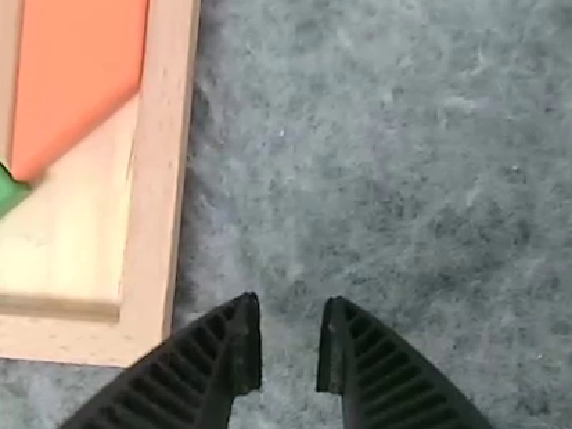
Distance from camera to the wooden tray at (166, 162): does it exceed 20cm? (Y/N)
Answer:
N.
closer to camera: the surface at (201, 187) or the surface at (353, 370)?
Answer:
The surface at (353, 370).
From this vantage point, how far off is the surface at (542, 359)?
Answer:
~15.3cm.
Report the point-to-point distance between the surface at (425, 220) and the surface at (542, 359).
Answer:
~4.4cm.
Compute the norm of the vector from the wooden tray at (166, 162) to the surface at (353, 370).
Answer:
~6.3cm.
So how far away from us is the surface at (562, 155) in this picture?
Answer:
~15.1cm.
